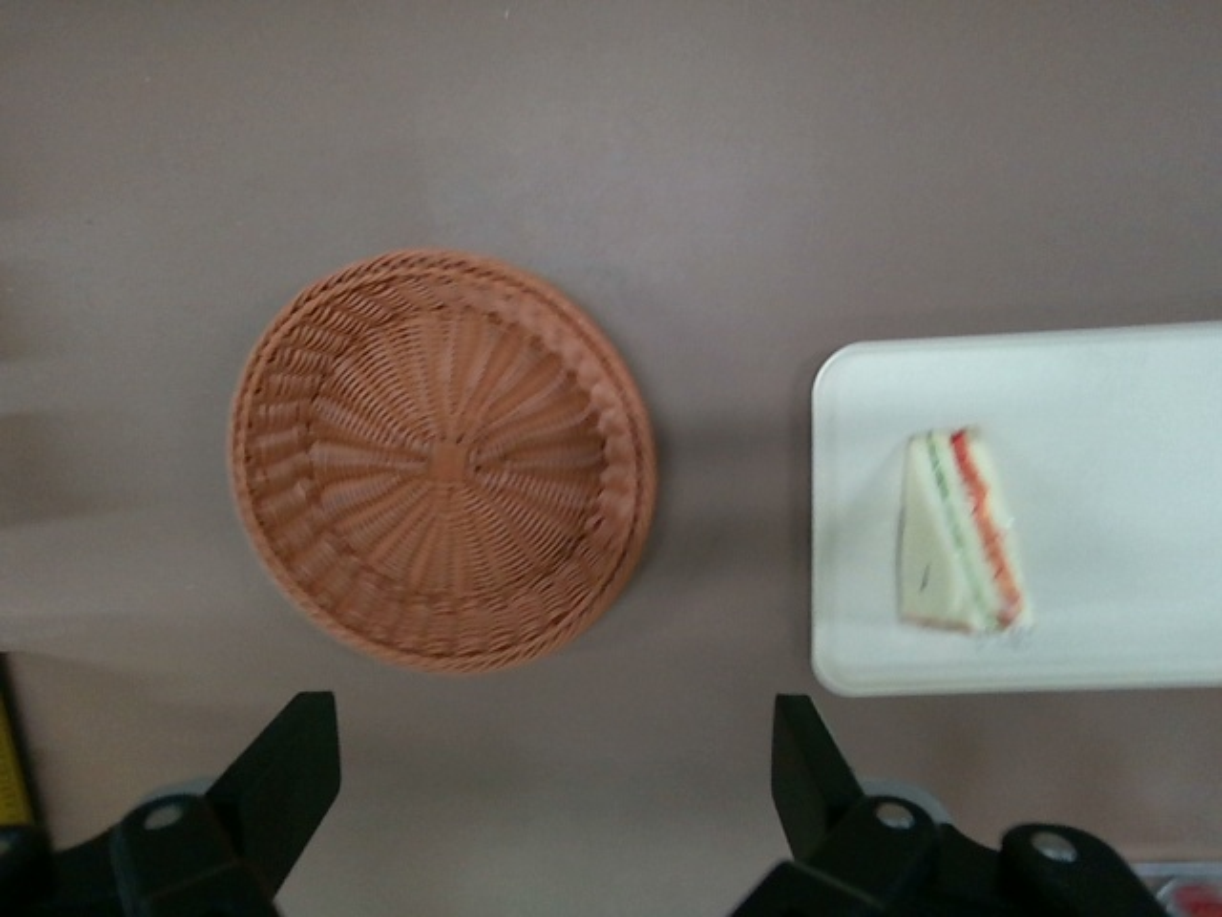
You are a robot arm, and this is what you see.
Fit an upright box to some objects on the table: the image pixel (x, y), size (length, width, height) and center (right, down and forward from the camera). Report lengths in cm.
brown wicker basket: [440, 459]; [28.4, 28.0, 5.8]; [-11.4, 0.6, 52.6] cm

